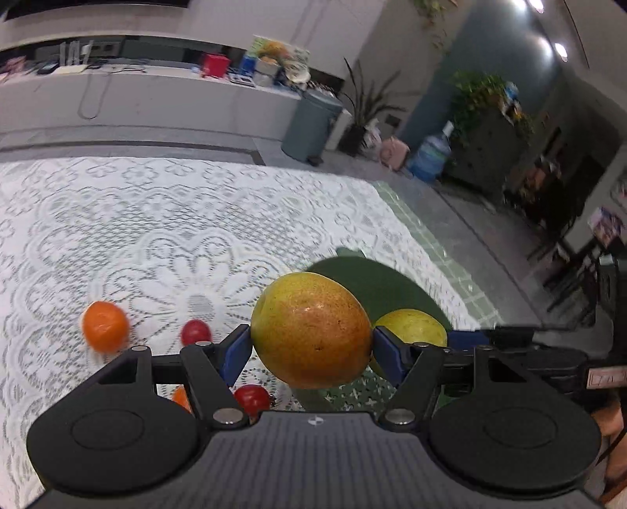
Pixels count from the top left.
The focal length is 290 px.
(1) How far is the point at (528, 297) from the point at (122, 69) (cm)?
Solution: 301.1 cm
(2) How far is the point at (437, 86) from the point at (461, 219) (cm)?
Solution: 119.2 cm
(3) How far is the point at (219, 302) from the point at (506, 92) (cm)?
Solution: 330.9 cm
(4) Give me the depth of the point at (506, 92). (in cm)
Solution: 215.5 cm
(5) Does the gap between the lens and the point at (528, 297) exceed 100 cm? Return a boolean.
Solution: True
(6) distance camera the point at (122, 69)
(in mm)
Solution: 1043 mm
